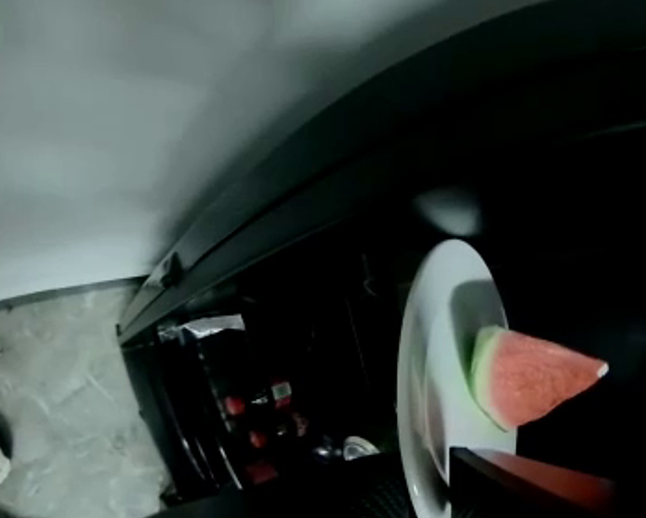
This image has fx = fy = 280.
**Question:** What's the camera depth reading for the surface at (258, 453)?
[1] 0.281 m
[2] 0.411 m
**Answer:** [2] 0.411 m

**Question:** Is distance camera to the surface at (260, 463) smaller than 0.59 m?
[1] No
[2] Yes
**Answer:** [2] Yes

**Question:** Roughly how far is the surface at (490, 409) from the surface at (507, 381) in the actual scene, in meters?
**Answer:** 0.018 m.

**Question:** If I'm looking through this camera, how far away is the surface at (507, 381)?
[1] 0.060 m
[2] 0.106 m
**Answer:** [2] 0.106 m

**Question:** The surface at (490, 409) — depth?
[1] 0.046 m
[2] 0.109 m
[3] 0.071 m
**Answer:** [2] 0.109 m

